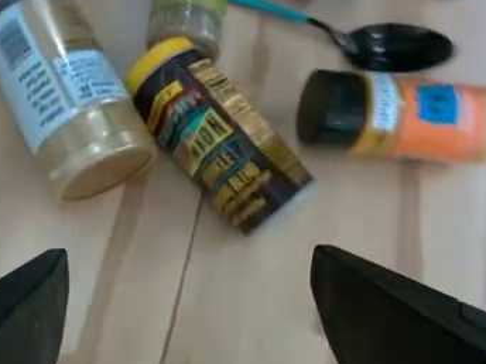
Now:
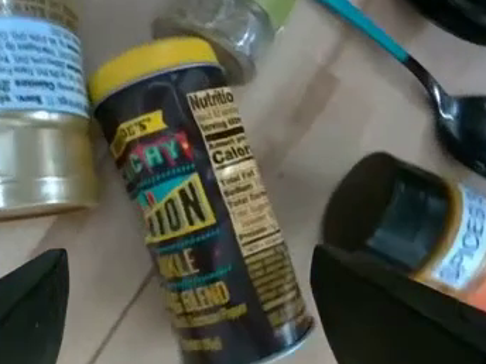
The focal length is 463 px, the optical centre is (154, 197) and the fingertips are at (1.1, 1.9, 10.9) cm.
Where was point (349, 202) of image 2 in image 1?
[309, 105]
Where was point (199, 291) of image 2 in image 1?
[240, 173]
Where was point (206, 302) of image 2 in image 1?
[247, 177]
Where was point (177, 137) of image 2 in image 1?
[192, 92]
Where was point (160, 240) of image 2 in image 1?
[203, 156]
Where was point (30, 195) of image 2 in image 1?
[119, 144]
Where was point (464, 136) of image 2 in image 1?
[360, 51]
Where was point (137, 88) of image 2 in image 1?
[158, 72]
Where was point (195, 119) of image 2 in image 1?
[198, 79]
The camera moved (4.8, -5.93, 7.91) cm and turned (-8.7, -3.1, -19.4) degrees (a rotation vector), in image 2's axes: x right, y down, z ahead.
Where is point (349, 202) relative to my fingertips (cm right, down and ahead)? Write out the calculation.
In image 1: (309, 105)
Lens distortion: small
Without the rotation = (309, 105) rotated by (8.7, 3.1, 19.4) degrees = (378, 93)
Disparity in y = 93 - 202 = -109 px
Pixels from centre = 93 - 197 = -104 px
Depth = (focal length * move down - pixels from centre * move ahead) / disparity = (463 * (-5.93) - (-104) * 7.91) / (-109) = (-2745.59 - (-822.64)) / (-109) = -1922.95 / (-109) = 17.6 cm
Right of the camera = (x - centre x) * depth / focal length = (349 - 154) * 17.6 / 463 = 7.4 cm
Down from the camera = (y - centre y) * depth / focal length = (202 - 197) * 17.6 / 463 = 0.2 cm
From the fingertips = (right, down, depth) - fingertips = (7.4, 0.2, 17.6) - (1.1, 1.9, 10.9) = (6.3, -1.7, 6.7) cm
Is that point where the fingertips would close? no
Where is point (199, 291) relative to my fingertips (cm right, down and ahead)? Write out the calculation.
In image 1: (240, 173)
Lens distortion: small
Without the rotation = (240, 173) rotated by (8.7, 3.1, 19.4) degrees = (282, 137)
Disparity in y = 137 - 291 = -154 px
Pixels from centre = 137 - 197 = -60 px
Depth = (focal length * move down - pixels from centre * move ahead) / disparity = (463 * (-5.93) - (-60) * 7.91) / (-154) = (-2745.59 - (-474.6)) / (-154) = -2270.99 / (-154) = 14.7 cm
Right of the camera = (x - centre x) * depth / focal length = (199 - 154) * 14.7 / 463 = 1.4 cm
Down from the camera = (y - centre y) * depth / focal length = (291 - 197) * 14.7 / 463 = 3.0 cm
From the fingertips = (right, down, depth) - fingertips = (1.4, 3.0, 14.7) - (1.1, 1.9, 10.9) = (0.3, 1.1, 3.8) cm
Is that point where the fingertips would close? no
